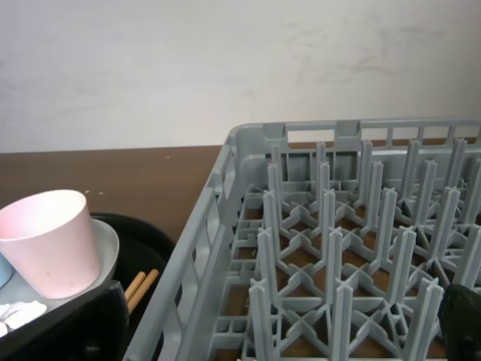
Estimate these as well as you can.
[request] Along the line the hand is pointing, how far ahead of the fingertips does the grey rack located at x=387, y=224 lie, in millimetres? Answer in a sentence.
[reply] The approach-axis offset between the TCP and the grey rack located at x=387, y=224 is 190 millimetres.
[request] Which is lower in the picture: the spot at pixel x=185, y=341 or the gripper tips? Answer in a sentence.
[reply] In the picture, the spot at pixel x=185, y=341 appears lower than the gripper tips.
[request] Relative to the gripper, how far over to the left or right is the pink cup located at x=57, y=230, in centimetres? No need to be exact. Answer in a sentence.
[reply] The lateral offset of the pink cup located at x=57, y=230 from the gripper fingertips is 19 centimetres to the left.
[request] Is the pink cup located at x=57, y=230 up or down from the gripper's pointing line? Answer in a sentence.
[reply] For pointing at the pink cup located at x=57, y=230, the required vertical shift in the end effector's frame is down.
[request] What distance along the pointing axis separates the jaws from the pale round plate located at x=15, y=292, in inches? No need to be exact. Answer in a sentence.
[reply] Moving straight along its axis, the tool tip reaches the level of the pale round plate located at x=15, y=292 after 7 inches.
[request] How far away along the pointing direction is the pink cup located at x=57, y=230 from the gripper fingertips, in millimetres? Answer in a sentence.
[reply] The pink cup located at x=57, y=230 lies ahead of the gripper tips, along the gripper axis, by 154 millimetres.
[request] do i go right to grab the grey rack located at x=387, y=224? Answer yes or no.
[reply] Yes.
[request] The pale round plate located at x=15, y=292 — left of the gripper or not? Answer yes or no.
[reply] Yes.
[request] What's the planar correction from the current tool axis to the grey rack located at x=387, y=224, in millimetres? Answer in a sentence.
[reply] The sideways and vertical offset from the gripper's axis to the grey rack located at x=387, y=224 is 101 millimetres to the right and 94 millimetres down.
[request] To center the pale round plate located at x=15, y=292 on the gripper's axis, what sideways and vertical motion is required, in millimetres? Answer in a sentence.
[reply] The in-plane displacement from the gripper axis to the pale round plate located at x=15, y=292 amounts to 267 millimetres to the left and 168 millimetres down.
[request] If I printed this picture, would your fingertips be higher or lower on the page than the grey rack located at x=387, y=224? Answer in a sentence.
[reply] In the picture, the fingertips appear lower than the grey rack located at x=387, y=224.
